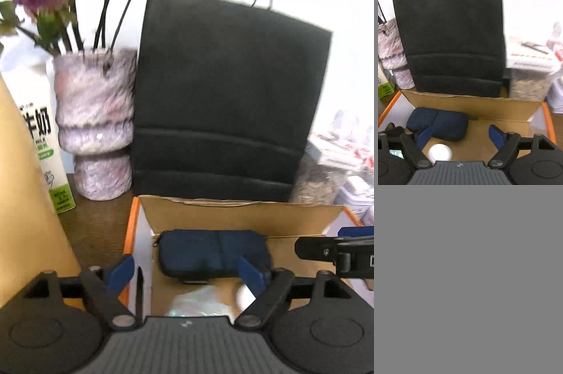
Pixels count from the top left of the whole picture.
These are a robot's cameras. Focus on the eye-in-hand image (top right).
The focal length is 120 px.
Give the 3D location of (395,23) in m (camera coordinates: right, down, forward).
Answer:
(-0.188, -0.180, 0.241)

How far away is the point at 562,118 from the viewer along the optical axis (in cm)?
25.7

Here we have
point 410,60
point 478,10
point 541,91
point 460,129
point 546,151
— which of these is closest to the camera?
point 546,151

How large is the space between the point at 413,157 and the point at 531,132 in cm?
25.0

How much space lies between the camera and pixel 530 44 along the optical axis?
23.5 cm

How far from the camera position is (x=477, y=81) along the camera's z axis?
29.8cm

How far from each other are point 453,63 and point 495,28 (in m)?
0.126

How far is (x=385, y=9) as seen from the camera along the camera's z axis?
0.216 metres

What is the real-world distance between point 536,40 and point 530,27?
0.050m

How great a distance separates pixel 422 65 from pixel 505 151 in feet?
0.984

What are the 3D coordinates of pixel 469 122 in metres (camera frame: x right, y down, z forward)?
(-0.001, 0.066, 0.276)

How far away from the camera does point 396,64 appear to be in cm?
30.7

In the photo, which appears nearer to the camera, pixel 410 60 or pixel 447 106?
pixel 447 106

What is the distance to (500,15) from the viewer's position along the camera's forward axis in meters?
0.182

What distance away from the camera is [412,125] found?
255 mm

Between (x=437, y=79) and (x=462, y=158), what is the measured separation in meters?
0.208

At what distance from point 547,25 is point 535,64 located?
0.176 m

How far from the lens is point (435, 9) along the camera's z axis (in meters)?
0.202

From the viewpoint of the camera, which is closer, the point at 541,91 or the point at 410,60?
the point at 541,91

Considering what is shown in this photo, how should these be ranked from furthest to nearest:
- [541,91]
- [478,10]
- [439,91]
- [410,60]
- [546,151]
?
[439,91], [410,60], [541,91], [478,10], [546,151]

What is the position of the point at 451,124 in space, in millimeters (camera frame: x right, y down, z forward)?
(-39, 66, 252)

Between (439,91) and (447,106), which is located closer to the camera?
(447,106)

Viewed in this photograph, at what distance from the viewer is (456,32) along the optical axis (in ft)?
0.751
